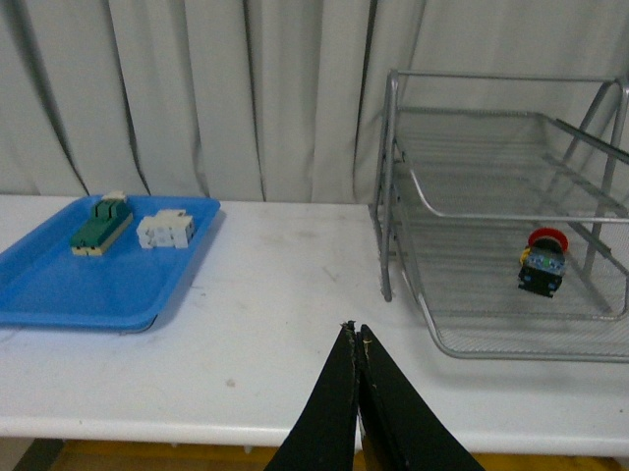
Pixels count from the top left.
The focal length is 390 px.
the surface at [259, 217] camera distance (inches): 27.8
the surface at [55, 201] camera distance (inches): 29.3
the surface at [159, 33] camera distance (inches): 22.8
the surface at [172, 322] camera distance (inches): 18.6
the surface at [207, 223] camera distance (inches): 25.3
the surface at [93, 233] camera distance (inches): 23.6
